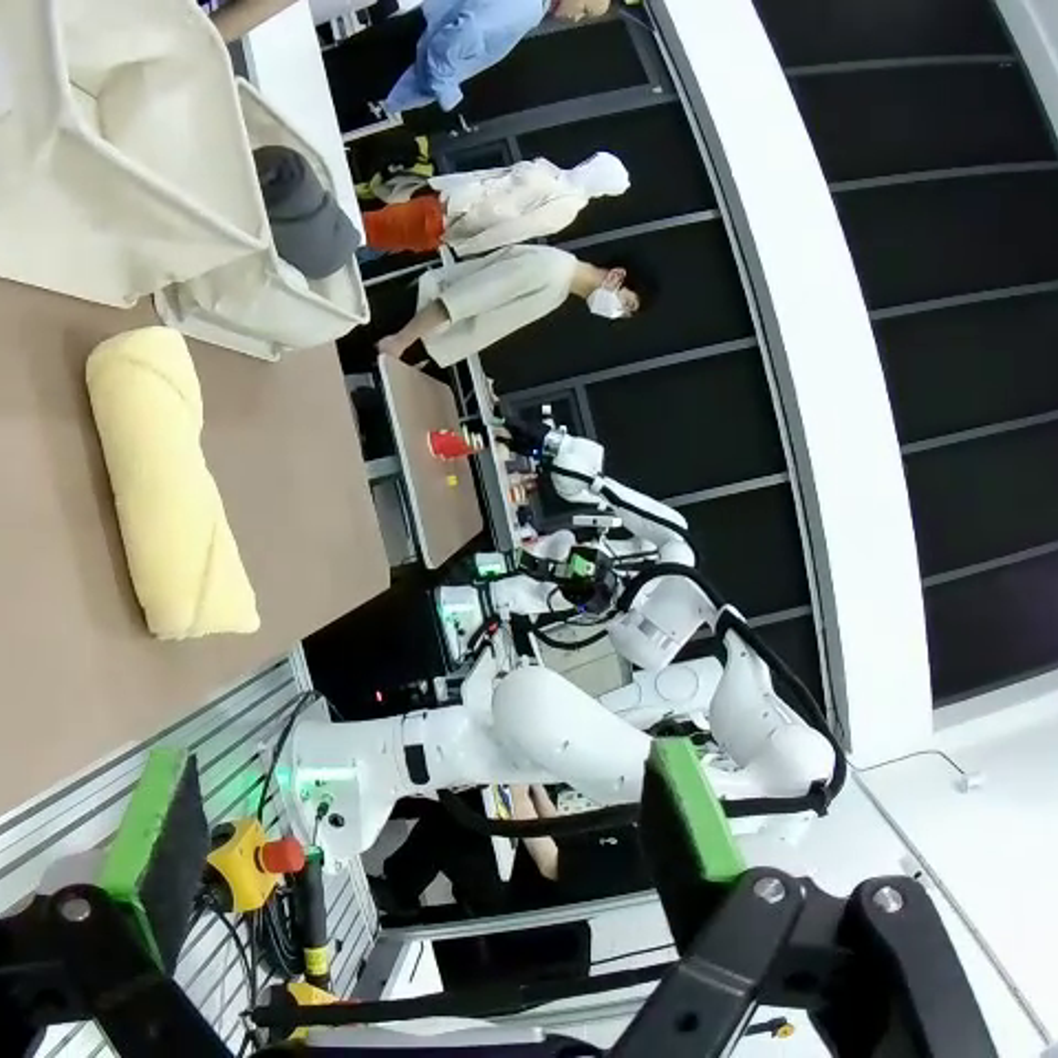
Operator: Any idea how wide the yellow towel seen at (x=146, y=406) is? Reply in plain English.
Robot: Just about 6.7 centimeters.
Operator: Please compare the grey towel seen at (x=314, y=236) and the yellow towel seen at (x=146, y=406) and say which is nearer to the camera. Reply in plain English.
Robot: The yellow towel is the nearer one.
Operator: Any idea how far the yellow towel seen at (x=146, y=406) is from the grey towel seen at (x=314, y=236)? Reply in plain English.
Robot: They're about 33.8 centimeters apart.
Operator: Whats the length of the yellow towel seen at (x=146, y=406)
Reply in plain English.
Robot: That's around 21.0 centimeters.
